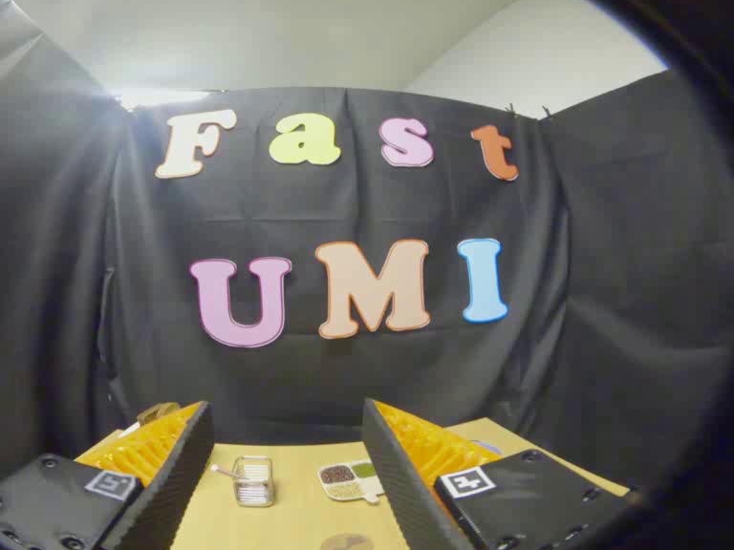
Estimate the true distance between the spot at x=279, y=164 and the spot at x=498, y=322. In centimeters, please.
Roughly 93 cm.
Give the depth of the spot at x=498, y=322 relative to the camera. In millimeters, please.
I'd estimate 1011 mm.
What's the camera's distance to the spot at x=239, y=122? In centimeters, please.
Roughly 91 cm from the viewpoint.
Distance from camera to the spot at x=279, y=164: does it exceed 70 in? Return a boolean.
false
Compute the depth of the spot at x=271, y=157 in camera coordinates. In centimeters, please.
I'd estimate 91 cm.
